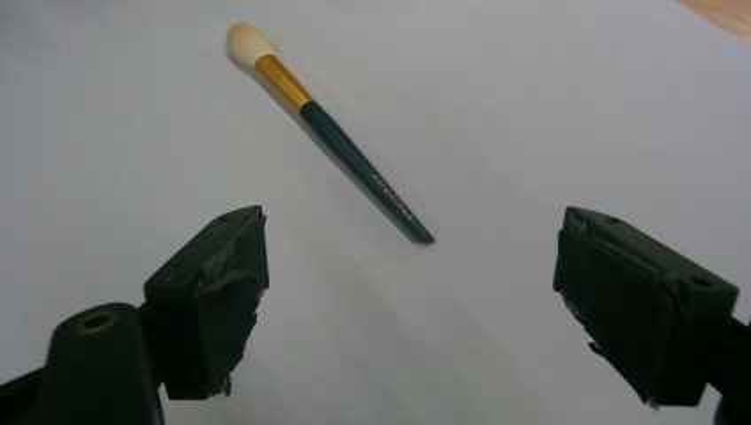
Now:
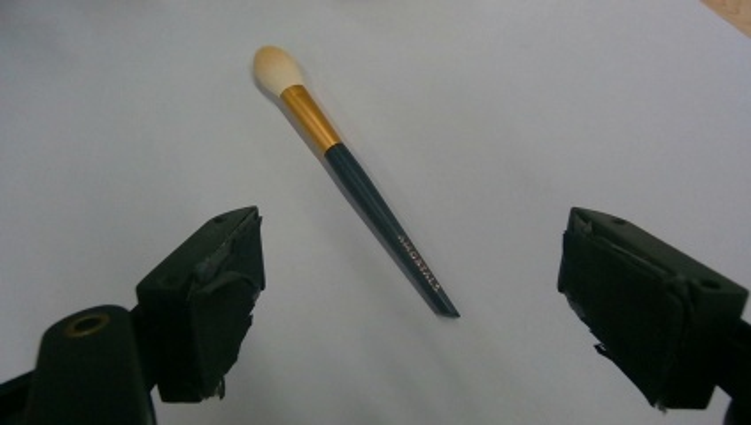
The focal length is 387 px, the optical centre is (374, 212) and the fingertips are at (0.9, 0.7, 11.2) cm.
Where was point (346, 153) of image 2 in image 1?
[320, 110]
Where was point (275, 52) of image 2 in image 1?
[246, 27]
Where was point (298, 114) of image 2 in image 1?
[271, 79]
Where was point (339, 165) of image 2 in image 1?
[313, 121]
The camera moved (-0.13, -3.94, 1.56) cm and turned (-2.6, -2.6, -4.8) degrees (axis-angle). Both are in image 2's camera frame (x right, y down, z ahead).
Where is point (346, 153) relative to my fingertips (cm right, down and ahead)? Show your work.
Match in image 1: (320, 110)
Lens distortion: small
With the camera's turn undone = (320, 110) rotated by (2.6, 2.6, 4.8) degrees = (347, 88)
Disparity in y = 88 − 153 = -65 px
Pixels from centre = 88 − 212 = -124 px
Depth = (focal length × move down − pixels from centre × move ahead) / disparity = (387 × (-3.94) − (-124) × 1.56) / (-65) = (-1524.78 − (-193.44)) / (-65) = -1331.34 / (-65) = 20.5 cm
Right of the camera = (x − centre x) × depth / focal length = (346 − 374) × 20.5 / 387 = -1.5 cm
Down from the camera = (y − centre y) × depth / focal length = (153 − 212) × 20.5 / 387 = -3.1 cm
From the fingertips = (right, down, depth) − fingertips = (-1.5, -3.1, 20.5) − (0.9, 0.7, 11.2) = (-2.4, -3.8, 9.3) cm
If I closed now, would that point be between the fingertips? no
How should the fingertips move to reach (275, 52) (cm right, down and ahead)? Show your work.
Match in image 1: (246, 27)
Lens distortion: small
With the camera's turn undone = (246, 27) rotated by (2.6, 2.6, 4.8) degrees = (279, -2)
Disparity in y = -2 − 52 = -54 px
Pixels from centre = -2 − 212 = -214 px
Depth = (focal length × move down − pixels from centre × move ahead) / disparity = (387 × (-3.94) − (-214) × 1.56) / (-54) = (-1524.78 − (-333.84)) / (-54) = -1190.94 / (-54) = 22.1 cm
Right of the camera = (x − centre x) × depth / focal length = (275 − 374) × 22.1 / 387 = -5.7 cm
Down from the camera = (y − centre y) × depth / focal length = (52 − 212) × 22.1 / 387 = -9.1 cm
From the fingertips = (right, down, depth) − fingertips = (-5.7, -9.1, 22.1) − (0.9, 0.7, 11.2) = (-6.6, -9.8, 10.9) cm
If I closed now, would that point be between the fingertips? no
